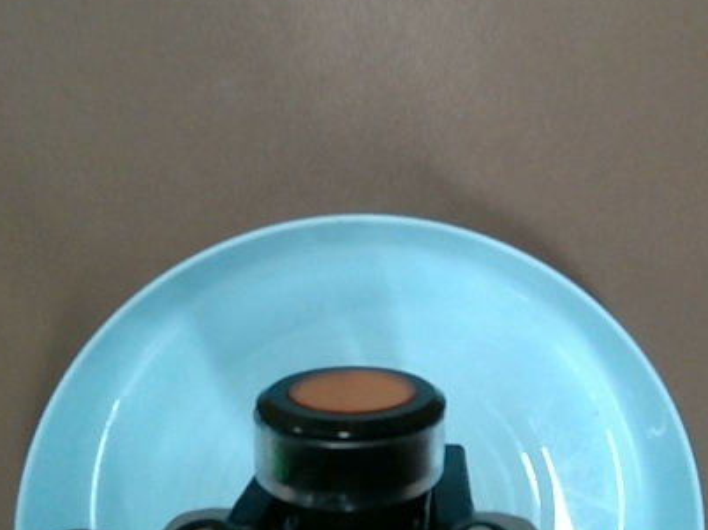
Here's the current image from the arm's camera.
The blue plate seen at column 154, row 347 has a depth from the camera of 19.2 cm.
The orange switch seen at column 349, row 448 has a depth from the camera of 11.4 cm.
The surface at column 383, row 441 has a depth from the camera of 11.4 cm.
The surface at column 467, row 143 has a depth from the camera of 19.1 cm.
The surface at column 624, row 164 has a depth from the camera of 18.9 cm.
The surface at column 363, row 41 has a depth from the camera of 18.8 cm.
